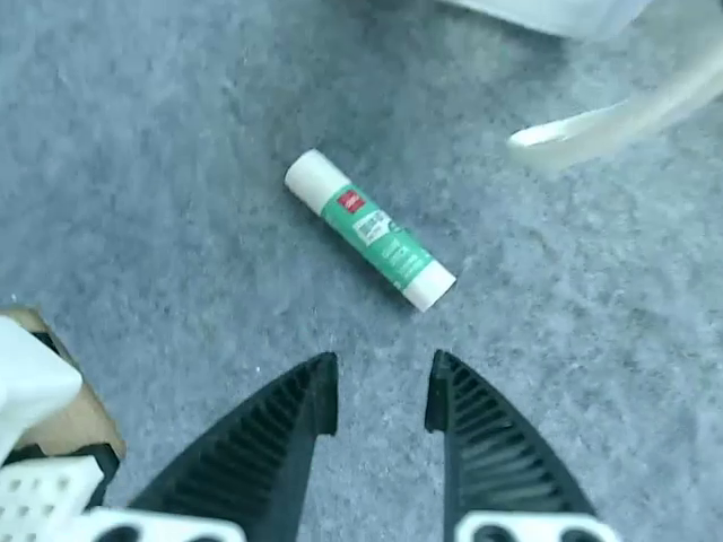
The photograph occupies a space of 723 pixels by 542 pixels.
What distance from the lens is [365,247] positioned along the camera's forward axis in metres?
0.204

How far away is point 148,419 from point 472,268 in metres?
0.146

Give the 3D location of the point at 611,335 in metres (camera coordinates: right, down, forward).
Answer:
(0.098, 0.027, 0.212)

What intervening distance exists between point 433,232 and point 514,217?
3.6 cm

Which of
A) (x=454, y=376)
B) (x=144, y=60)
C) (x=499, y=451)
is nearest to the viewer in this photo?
(x=499, y=451)

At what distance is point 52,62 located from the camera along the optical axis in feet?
0.770

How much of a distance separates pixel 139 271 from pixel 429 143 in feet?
0.449

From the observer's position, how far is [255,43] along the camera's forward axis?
0.238 metres

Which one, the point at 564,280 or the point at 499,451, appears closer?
the point at 499,451

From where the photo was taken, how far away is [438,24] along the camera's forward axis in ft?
0.792

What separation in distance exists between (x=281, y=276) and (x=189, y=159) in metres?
0.067

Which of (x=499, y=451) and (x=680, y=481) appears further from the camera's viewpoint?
(x=680, y=481)

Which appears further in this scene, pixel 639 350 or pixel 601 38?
pixel 601 38

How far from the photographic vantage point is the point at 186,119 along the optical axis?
0.229 m

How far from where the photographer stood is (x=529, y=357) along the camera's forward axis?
0.210m

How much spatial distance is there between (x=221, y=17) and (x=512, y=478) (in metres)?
0.239

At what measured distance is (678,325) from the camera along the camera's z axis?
0.214 meters

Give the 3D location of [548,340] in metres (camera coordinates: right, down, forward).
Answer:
(0.072, 0.029, 0.212)

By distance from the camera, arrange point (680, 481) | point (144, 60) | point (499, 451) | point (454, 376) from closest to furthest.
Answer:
1. point (499, 451)
2. point (454, 376)
3. point (680, 481)
4. point (144, 60)

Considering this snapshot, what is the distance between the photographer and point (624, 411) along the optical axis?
0.679 ft

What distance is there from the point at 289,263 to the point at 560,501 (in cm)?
15.6

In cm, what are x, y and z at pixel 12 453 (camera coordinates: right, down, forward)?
(-13.3, 6.7, 18.6)

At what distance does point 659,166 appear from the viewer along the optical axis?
0.749 feet
